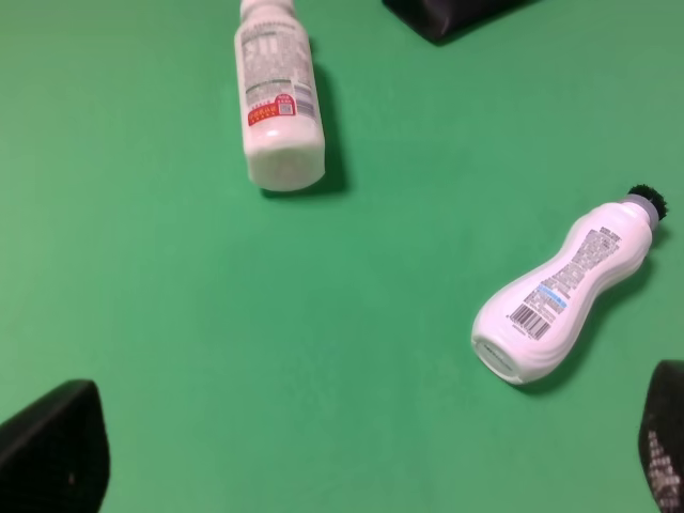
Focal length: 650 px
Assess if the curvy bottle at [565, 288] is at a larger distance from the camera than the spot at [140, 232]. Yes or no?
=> no
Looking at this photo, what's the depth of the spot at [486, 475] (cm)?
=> 33.1 centimeters
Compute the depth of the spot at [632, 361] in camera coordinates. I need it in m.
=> 0.363 meters
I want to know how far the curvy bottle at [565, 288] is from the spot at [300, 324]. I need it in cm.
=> 14.7 centimeters
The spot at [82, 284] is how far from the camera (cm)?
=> 38.6 centimeters
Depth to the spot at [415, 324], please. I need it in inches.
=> 14.7 inches
